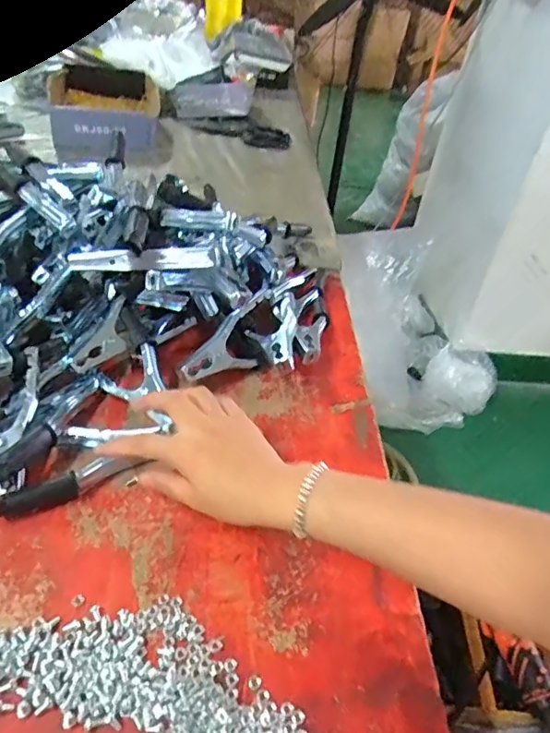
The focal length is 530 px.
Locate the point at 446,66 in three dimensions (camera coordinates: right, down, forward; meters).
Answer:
(0.742, -1.297, 2.293)

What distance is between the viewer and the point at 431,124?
6.755 feet

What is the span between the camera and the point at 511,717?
1.971 feet

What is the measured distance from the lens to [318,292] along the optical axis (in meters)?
0.703

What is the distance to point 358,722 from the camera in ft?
1.124

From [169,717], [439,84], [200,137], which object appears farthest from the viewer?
[439,84]

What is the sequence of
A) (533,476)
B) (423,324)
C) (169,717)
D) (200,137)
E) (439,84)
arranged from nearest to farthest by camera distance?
(169,717)
(200,137)
(533,476)
(423,324)
(439,84)

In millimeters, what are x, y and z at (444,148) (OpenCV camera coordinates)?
(624, -804, 1950)

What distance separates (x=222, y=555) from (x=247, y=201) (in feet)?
2.361

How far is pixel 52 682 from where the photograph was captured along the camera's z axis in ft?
1.099

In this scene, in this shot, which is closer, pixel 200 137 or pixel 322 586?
pixel 322 586

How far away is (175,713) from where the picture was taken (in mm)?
330

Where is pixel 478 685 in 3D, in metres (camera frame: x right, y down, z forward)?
(0.239, 0.374, 0.622)

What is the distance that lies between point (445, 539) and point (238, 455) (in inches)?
5.89

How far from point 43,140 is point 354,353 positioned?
84.4 cm

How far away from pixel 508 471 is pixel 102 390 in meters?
1.483

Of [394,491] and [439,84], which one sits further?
[439,84]

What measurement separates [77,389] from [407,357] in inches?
59.44

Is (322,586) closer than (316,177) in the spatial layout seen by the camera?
Yes

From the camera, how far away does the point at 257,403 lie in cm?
55.3

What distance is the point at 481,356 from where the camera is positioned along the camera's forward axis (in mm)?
1779

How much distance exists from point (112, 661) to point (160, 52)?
1364 millimetres

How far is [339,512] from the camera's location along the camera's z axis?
34.8cm
